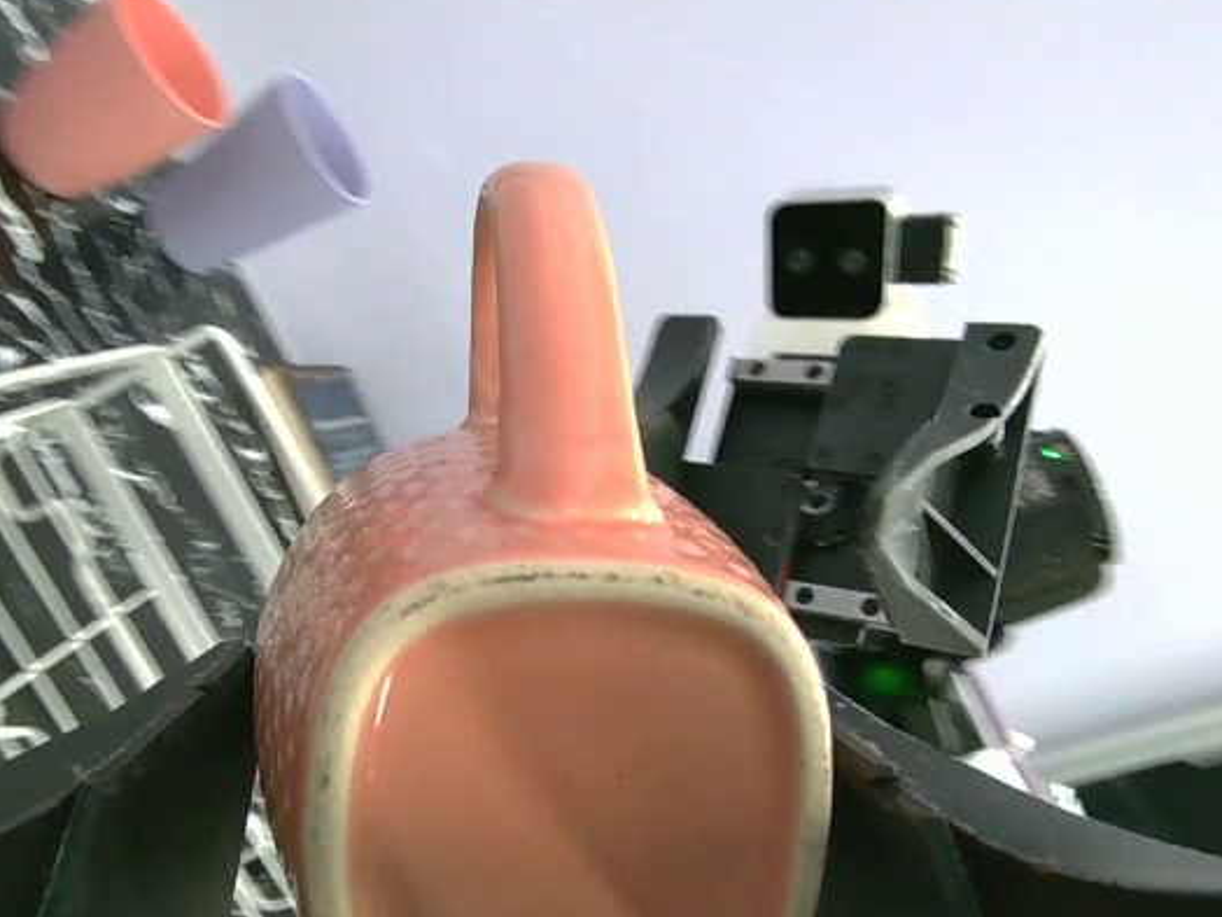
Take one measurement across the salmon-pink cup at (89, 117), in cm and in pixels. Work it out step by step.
True size ≈ 12.3 cm
Endpoints: (20, 171), (196, 36)
Size in pixels = √((196 − 20)² + (171 − 36)²) = 222 px
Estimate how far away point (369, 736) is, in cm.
8.1
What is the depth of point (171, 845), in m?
0.107
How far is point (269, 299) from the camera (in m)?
0.702
